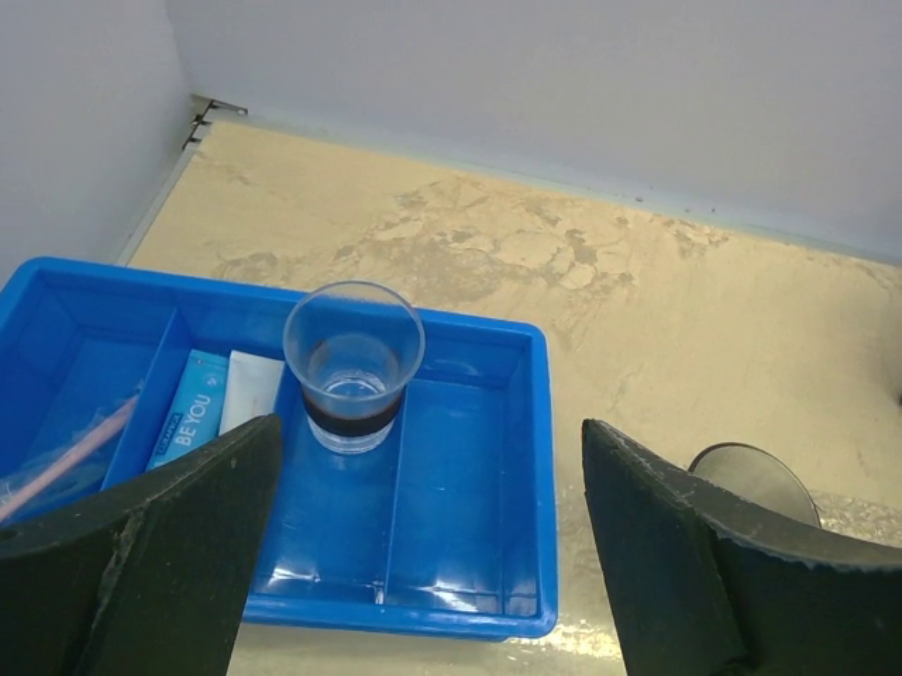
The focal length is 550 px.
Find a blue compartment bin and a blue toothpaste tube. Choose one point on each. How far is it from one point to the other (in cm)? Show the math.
Blue compartment bin: at (465, 465), depth ≈ 41.0 cm
Blue toothpaste tube: at (193, 409), depth ≈ 37.4 cm
Offset in the image plane ≈ 19.2 cm
Depth offset = 41.0 − 37.4 = 3.6 cm
Total distance = √(offset in the image plane² + depth offset²) = √(19.2² + 3.6²) = 19.5 cm
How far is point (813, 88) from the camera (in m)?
0.51
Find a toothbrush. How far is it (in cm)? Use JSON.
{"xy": [71, 458], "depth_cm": 31.4}
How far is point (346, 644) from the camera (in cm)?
33.8
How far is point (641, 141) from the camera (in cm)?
58.1
